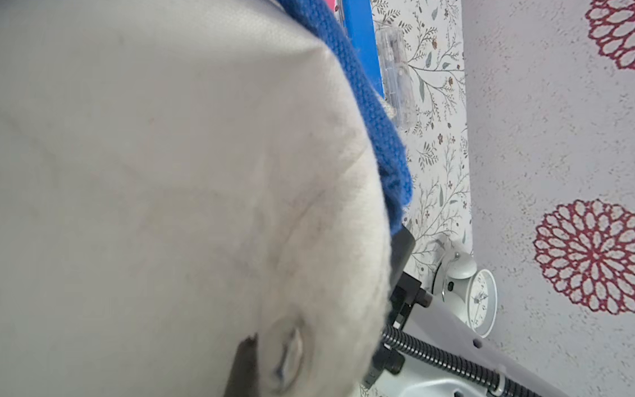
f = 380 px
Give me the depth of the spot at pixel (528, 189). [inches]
Along the camera's viewing axis, the spot at pixel (528, 189) is 29.2 in out.
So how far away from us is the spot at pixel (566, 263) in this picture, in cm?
The spot at pixel (566, 263) has a depth from the camera of 71.7 cm.
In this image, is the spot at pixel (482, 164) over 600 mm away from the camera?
Yep
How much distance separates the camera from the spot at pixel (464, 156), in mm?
From where the picture was taken, the spot at pixel (464, 156) is about 711 mm away.
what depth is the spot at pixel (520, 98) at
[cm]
The spot at pixel (520, 98) lies at roughly 72.5 cm from the camera.
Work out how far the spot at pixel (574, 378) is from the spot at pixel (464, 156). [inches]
The spot at pixel (574, 378) and the spot at pixel (464, 156) are 15.4 in apart.
